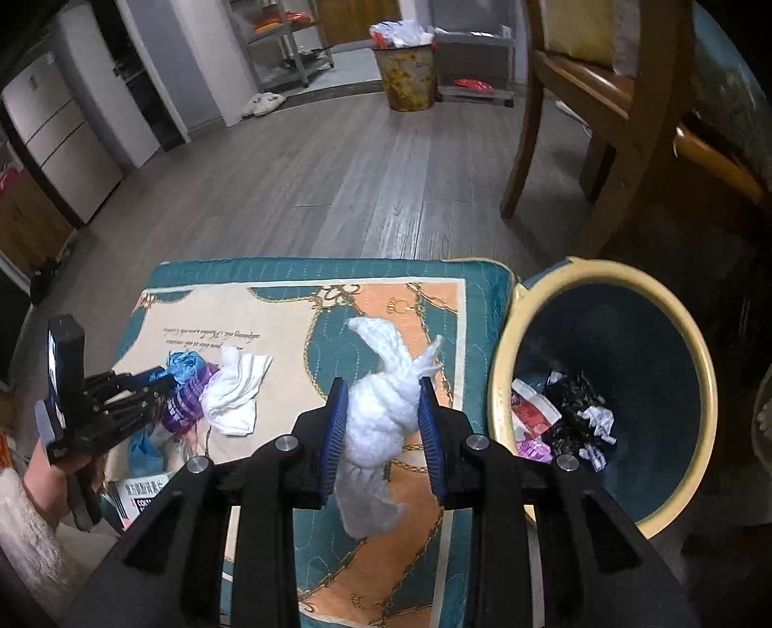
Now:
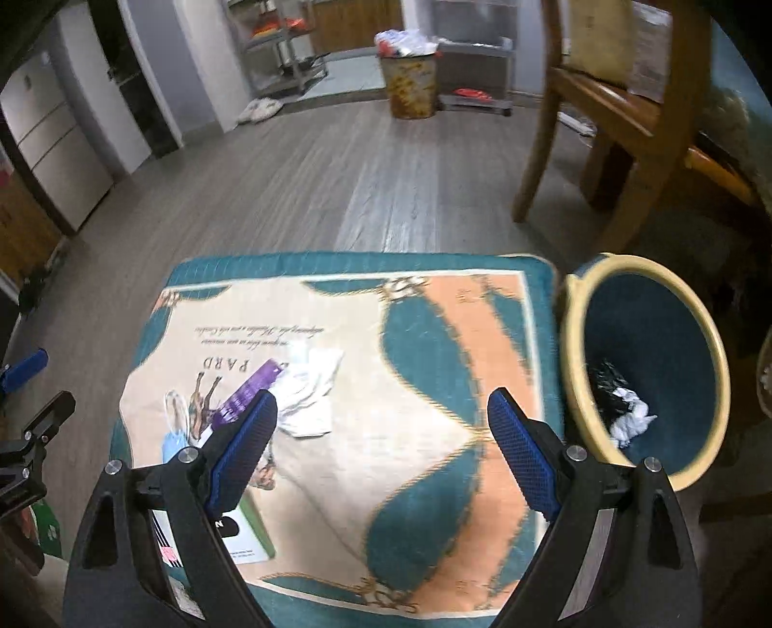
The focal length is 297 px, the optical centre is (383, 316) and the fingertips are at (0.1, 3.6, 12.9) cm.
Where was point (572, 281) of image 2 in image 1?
[518, 291]
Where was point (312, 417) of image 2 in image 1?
[238, 418]
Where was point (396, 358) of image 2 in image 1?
[318, 366]
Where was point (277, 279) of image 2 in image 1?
[229, 285]
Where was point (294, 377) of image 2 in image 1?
[224, 380]
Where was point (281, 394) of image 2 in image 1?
[212, 396]
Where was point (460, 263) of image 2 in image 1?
[397, 270]
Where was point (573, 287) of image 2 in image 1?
[517, 298]
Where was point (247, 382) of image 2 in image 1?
[188, 382]
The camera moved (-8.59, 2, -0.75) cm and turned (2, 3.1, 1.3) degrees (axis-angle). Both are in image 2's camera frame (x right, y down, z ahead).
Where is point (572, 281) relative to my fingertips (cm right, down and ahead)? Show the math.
Same point in image 1: (518, 291)
Lens distortion: too large to triangulate
Estimated depth ≈ 25.3 cm
Right of the camera ≈ 19.0 cm
Down from the camera ≈ -3.5 cm
From the fingertips = (right, down, depth) - fingertips = (19.0, -3.5, 25.3) - (0.1, 3.6, 12.9) = (18.9, -7.1, 12.4) cm
Would the fingertips close on that exact spot? no
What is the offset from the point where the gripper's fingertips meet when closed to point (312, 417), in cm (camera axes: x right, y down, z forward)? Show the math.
Same point in image 1: (238, 418)
Lens distortion: too large to triangulate
Estimated depth ≈ 24.7 cm
Right of the camera ≈ -6.2 cm
Down from the camera ≈ 8.9 cm
From the fingertips = (right, down, depth) - fingertips = (-6.2, 8.9, 24.7) - (0.1, 3.6, 12.9) = (-6.3, 5.3, 11.8) cm
Would the fingertips close on that exact spot? no
